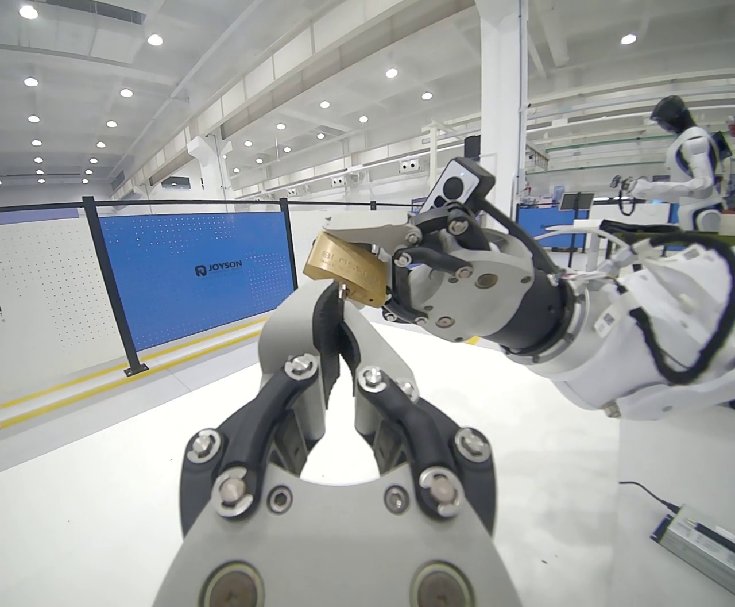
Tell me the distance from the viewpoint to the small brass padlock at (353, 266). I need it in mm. 158 mm
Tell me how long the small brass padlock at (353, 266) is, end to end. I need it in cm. 5.0 cm
